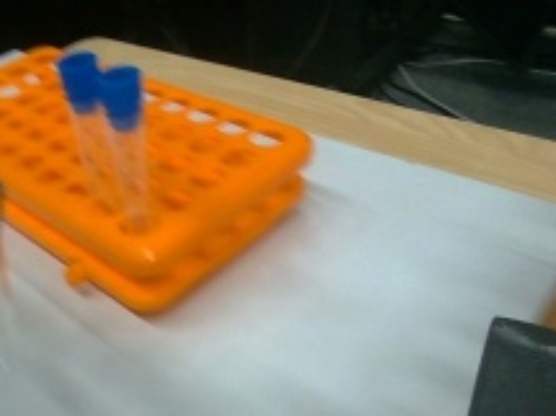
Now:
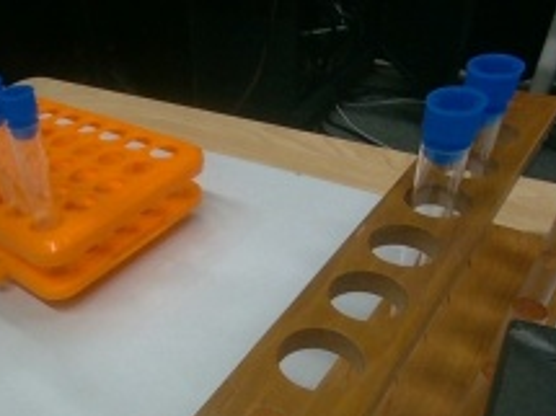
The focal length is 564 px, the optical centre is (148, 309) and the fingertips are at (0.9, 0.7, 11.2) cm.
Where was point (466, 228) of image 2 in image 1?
out of view
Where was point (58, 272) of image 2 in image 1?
[150, 280]
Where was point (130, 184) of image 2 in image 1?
[234, 178]
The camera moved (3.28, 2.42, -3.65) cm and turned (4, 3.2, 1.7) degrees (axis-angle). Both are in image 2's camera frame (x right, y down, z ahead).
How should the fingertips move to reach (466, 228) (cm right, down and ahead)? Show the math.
Same point in image 1: out of view, so can't triangulate
Depth ≈ 18.6 cm
Right of the camera = (x − centre x) × depth / focal length = (466 − 148) × 18.6 / 564 = 10.5 cm
Down from the camera = (y − centre y) × depth / focal length = (228 − 309) × 18.6 / 564 = -2.7 cm
Offset = (right, down, depth) − fingertips = (10.5, -2.7, 18.6) − (0.9, 0.7, 11.2) = (9.6, -3.4, 7.4) cm
Would closing now pinch that exact spot? no
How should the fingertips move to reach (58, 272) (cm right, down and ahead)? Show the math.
Same point in image 1: (150, 280)
Lens distortion: small
Without the rotation = (150, 280) rotated by (-4, -3.2, -1.7) degrees = (118, 320)
Shift in x = 118 − 58 = 60 px
Pixels from centre = 118 − 148 = -30 px
Depth = (focal length × move right − pixels from centre × move ahead) / shift = (564 × 3.28 − (-30) × (-3.65)) / 60 = (1849.92 − 109.5) / 60 = 1740.42 / 60 = 29.0 cm
Right of the camera = (x − centre x) × depth / focal length = (58 − 148) × 29.0 / 564 = -4.6 cm
Down from the camera = (y − centre y) × depth / focal length = (272 − 309) × 29.0 / 564 = -1.9 cm
Offset = (right, down, depth) − fingertips = (-4.6, -1.9, 29.0) − (0.9, 0.7, 11.2) = (-5.5, -2.6, 17.8) cm
Would closing now pinch that exact spot? no
